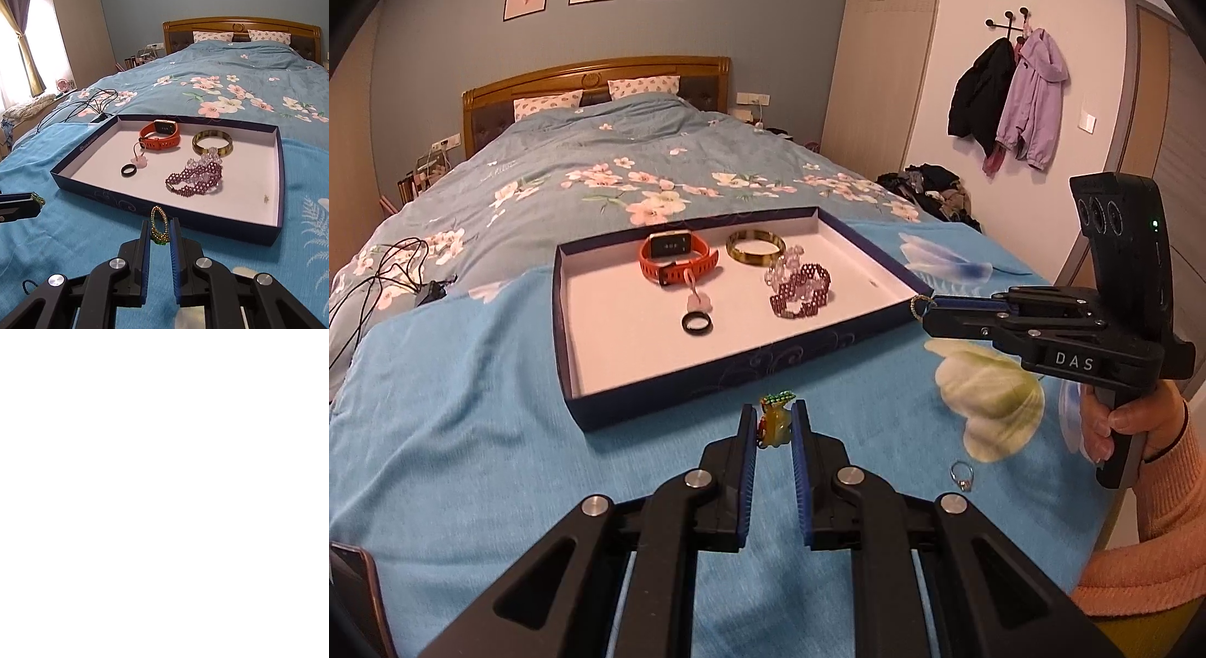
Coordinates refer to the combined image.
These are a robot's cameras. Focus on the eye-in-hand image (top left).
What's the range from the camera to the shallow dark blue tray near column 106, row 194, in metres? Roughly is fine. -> 0.22 m
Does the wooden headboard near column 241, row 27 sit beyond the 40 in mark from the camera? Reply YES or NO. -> YES
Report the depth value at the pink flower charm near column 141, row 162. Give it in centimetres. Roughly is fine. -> 28 cm
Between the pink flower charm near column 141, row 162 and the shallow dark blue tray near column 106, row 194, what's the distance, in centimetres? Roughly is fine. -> 8 cm
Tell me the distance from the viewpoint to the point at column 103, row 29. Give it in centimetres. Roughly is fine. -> 233 cm
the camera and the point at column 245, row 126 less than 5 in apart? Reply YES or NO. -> NO
